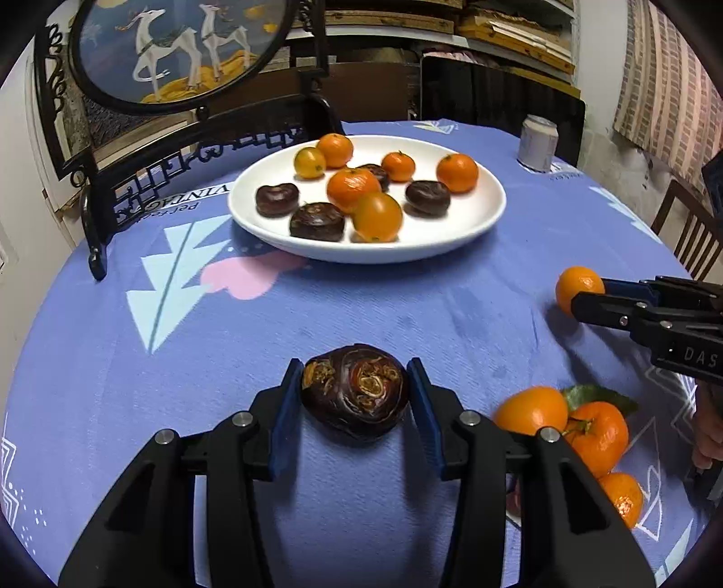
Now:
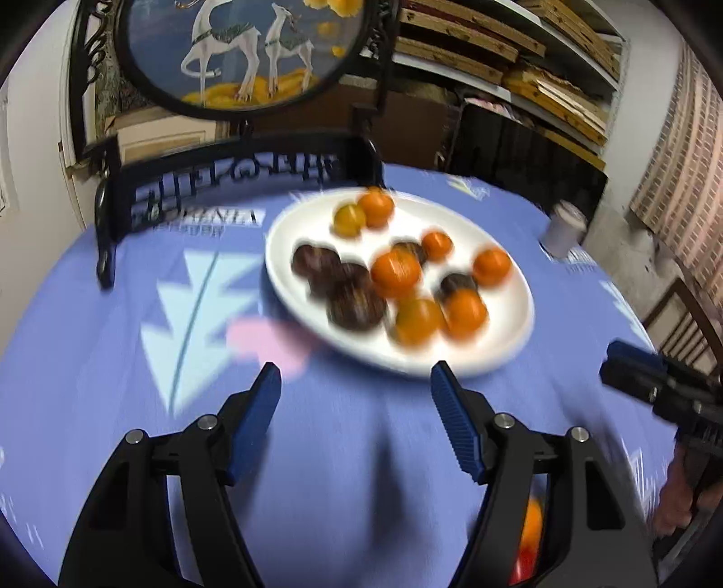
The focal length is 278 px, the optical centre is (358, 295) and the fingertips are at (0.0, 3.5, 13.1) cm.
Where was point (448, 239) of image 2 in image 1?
[407, 156]
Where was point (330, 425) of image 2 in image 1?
[297, 327]
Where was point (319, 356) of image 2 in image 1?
[286, 273]
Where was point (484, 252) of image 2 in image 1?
[445, 158]
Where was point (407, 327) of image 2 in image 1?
[365, 223]
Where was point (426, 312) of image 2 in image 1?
[381, 204]
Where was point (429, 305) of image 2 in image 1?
[384, 199]
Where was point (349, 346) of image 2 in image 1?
[311, 249]
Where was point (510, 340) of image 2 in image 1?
[484, 222]
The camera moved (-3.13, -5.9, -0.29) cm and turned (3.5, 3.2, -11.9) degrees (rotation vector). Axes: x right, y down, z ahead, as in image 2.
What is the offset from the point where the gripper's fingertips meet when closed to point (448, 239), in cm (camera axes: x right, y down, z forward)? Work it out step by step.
In image 1: (407, 156)
Lens distortion: too large to triangulate
Depth ≈ 28.1 cm
Right of the camera ≈ 9.6 cm
Down from the camera ≈ -5.9 cm
From the fingertips = (right, down, depth) - fingertips = (9.6, -5.9, 28.1) - (0.0, 3.5, 13.1) = (9.6, -9.4, 15.0) cm
Would closing now pinch that exact spot? no
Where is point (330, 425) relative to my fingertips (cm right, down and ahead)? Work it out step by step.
In image 1: (297, 327)
Lens distortion: too large to triangulate
Depth ≈ 15.9 cm
Right of the camera ≈ -1.7 cm
Down from the camera ≈ 8.1 cm
From the fingertips = (right, down, depth) - fingertips = (-1.7, 8.1, 15.9) - (0.0, 3.5, 13.1) = (-1.7, 4.6, 2.8) cm
Would closing now pinch that exact spot? no
